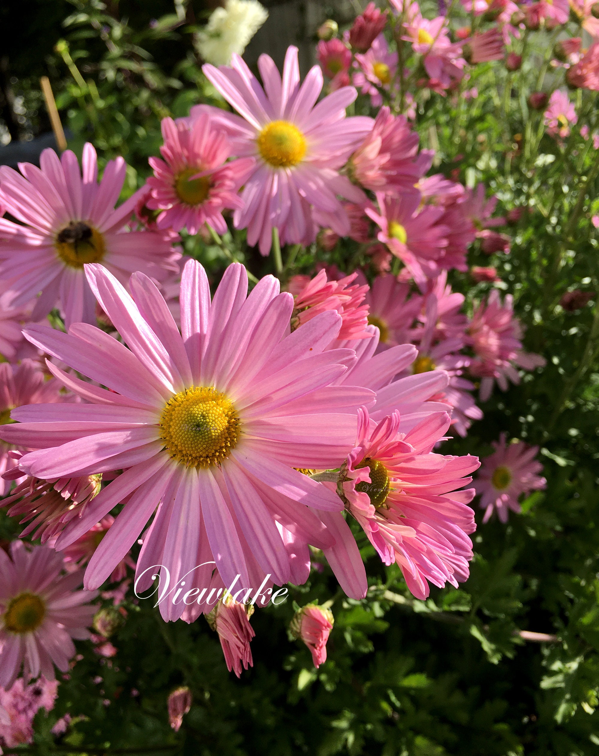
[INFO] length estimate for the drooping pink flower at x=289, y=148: 3 inches.
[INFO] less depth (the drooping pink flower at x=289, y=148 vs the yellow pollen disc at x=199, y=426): The yellow pollen disc.
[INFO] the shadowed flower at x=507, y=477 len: 2 inches.
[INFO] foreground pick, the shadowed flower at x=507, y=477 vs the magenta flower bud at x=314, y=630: The magenta flower bud.
